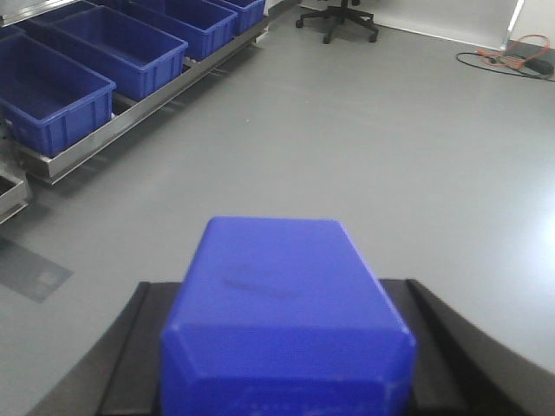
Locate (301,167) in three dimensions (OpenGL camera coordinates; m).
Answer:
(0.107, 0.112, -1.876)

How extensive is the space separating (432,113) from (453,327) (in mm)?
2436

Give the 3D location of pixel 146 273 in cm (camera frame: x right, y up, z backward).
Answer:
(-41.5, -25.7, -136.9)

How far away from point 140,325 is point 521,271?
164.2cm

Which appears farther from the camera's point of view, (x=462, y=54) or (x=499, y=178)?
(x=462, y=54)

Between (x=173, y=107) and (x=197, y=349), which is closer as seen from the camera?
(x=197, y=349)

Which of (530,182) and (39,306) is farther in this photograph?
(530,182)

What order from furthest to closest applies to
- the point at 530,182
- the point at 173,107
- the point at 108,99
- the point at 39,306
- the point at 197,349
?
1. the point at 173,107
2. the point at 530,182
3. the point at 108,99
4. the point at 39,306
5. the point at 197,349

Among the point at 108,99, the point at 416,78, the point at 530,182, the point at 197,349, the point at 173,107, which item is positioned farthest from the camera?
the point at 416,78

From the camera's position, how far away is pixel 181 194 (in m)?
1.681

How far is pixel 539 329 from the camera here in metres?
1.290

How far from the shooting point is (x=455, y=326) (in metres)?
0.093

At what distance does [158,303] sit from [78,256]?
4.764 feet

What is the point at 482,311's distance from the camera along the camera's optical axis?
1.331 meters

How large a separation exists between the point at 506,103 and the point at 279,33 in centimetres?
164.4

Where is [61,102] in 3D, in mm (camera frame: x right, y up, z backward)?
(-827, 347, -1652)

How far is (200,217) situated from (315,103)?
3.581 ft

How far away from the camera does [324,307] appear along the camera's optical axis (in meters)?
0.083

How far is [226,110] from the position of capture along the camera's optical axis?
223.8cm

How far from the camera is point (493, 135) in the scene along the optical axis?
7.205 ft

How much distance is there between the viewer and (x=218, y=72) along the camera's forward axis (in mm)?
2610

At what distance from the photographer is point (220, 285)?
88 millimetres

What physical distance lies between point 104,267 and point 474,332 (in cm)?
142.9
